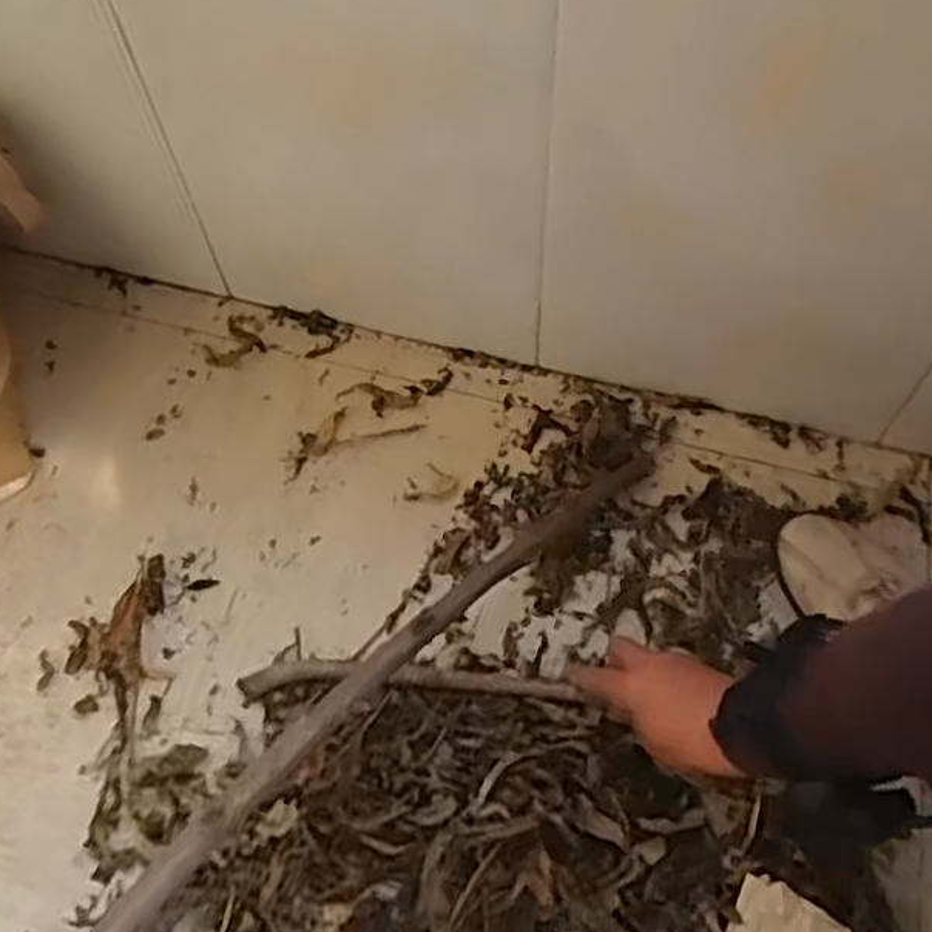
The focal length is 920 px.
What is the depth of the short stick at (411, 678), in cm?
67.2
